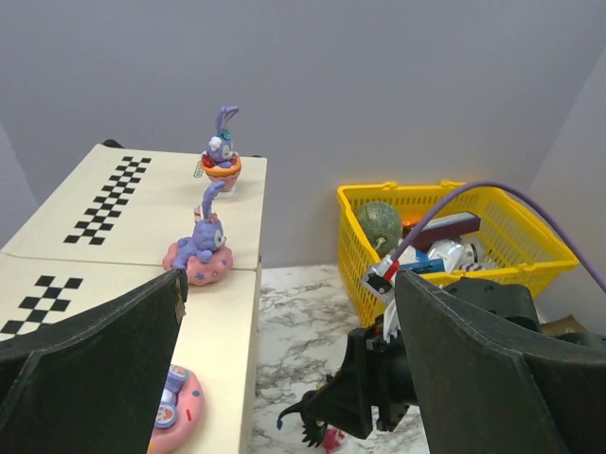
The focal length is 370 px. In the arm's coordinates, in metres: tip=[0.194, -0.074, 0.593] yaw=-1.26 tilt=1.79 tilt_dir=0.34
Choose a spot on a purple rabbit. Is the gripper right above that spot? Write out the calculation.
Purple rabbit: pixel (206, 238)
Where the gripper would land: (268, 445)
Error right in the image ≈ -0.069 m
Error up in the image ≈ 0.147 m
Image right, in the arm's axes = (cos(yaw), sin(yaw)) = (cos(-1.26), sin(-1.26)) = (0.306, -0.952)
Image up, in the arm's axes = (-sin(yaw), cos(yaw)) = (0.952, 0.306)
Move = error right × image right + error up × image up = -0.069 × (0.306, -0.952) + 0.147 × (0.952, 0.306) = (0.119, 0.111) m
Goal = tip + move = (0.194, -0.074) + (0.119, 0.111) = (0.313, 0.037) m
Length of the move = √(0.119² + 0.111²) = 0.163 m
Lined up (within 0.02 m)? 0.163 ≥ 0.02, so no
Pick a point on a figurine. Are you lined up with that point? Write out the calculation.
Figurine: pixel (220, 161)
Where the gripper would land: (268, 445)
Error right in the image ≈ -0.082 m
Error up in the image ≈ 0.285 m
Image right, in the arm's axes = (cos(yaw), sin(yaw)) = (cos(-1.26), sin(-1.26)) = (0.306, -0.952)
Image up, in the arm's axes = (-sin(yaw), cos(yaw)) = (0.952, 0.306)
Move = error right × image right + error up × image up = -0.082 × (0.306, -0.952) + 0.285 × (0.952, 0.306) = (0.246, 0.165) m
Goal = tip + move = (0.194, -0.074) + (0.246, 0.165) = (0.440, 0.091) m
Length of the move = √(0.246² + 0.165²) = 0.296 m
Lined up (within 0.02 m)? 0.296 ≥ 0.02, so no
